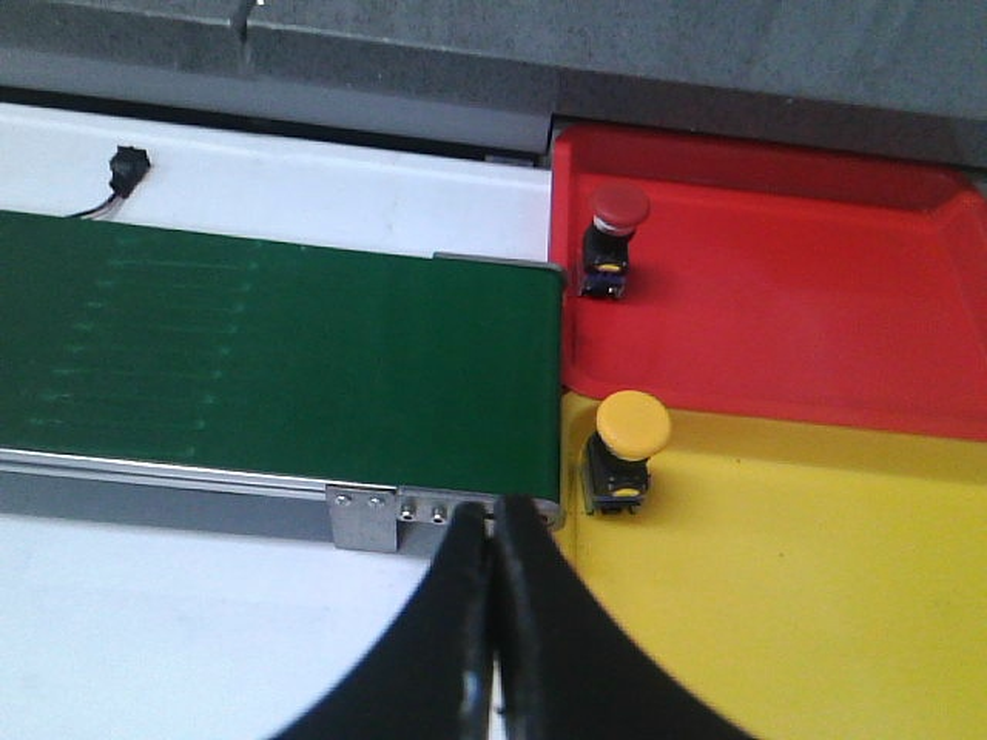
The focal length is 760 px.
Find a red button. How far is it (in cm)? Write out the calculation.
Pixel: (620, 208)
Edge pixels: (592, 208), (648, 208)
Apparent size = 648 - 592 = 56 px
Actual size ≈ 3.4 cm
Depth = focal length · actual size / apparent size = 760 · 3.4 / 56 = 46.1 cm
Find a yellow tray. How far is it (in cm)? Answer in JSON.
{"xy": [818, 602], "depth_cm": 40.6}
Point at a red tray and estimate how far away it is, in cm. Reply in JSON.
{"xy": [802, 309], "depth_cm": 53.2}
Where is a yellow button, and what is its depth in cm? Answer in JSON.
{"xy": [631, 424], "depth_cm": 37.6}
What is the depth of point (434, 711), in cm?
6.4
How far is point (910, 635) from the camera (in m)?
0.40
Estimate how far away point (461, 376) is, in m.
0.39
